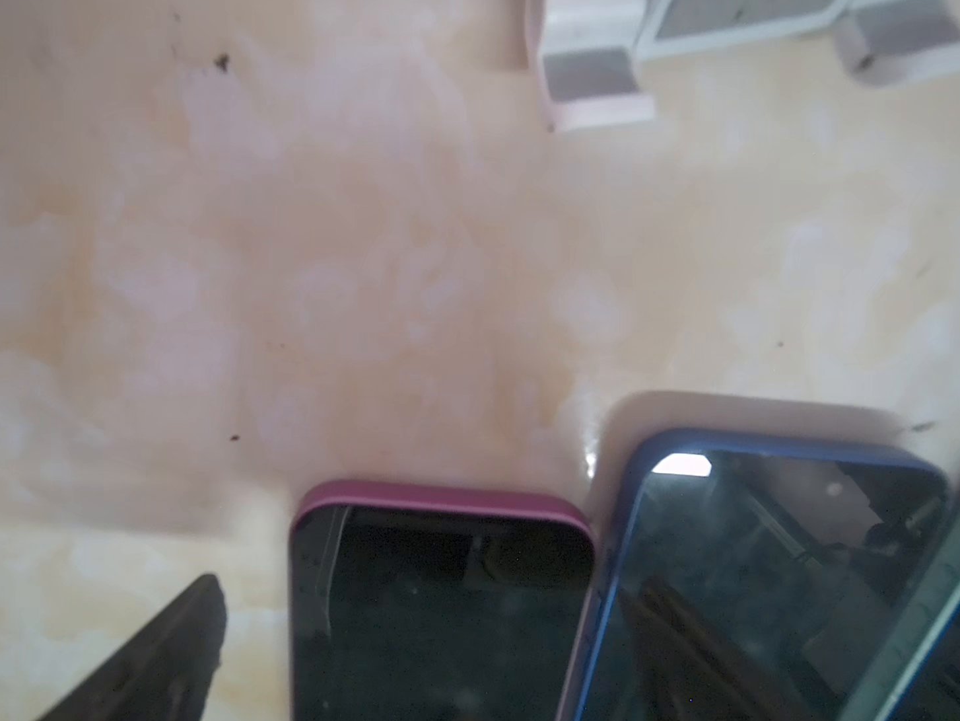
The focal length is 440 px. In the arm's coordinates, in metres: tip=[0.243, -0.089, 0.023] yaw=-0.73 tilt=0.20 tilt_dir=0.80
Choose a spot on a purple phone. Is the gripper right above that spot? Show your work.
Purple phone: at (439, 581)
Where the gripper would land: (420, 554)
Offset right in the picture ≈ 0.006 m
Offset up in the picture ≈ -0.008 m
Picture right, in the arm's axes = (cos(yaw), sin(yaw)) = (cos(-0.73), sin(-0.73)) = (0.745, -0.667)
Picture up, in the arm's axes = (-sin(yaw), cos(yaw)) = (0.667, 0.745)
Move = offset right * picture right + offset up * picture up = 0.006 * (0.745, -0.667) + (-0.008) * (0.667, 0.745) = (-0.001, -0.010) m
Target = tip + move = (0.243, -0.089) + (-0.001, -0.010) = (0.242, -0.099) m
Distance to move = sqrt((-0.001)^2 + (-0.010)^2) = 0.010 m
Lined up (within 0.02 m)? 0.010 < 0.02, so yes
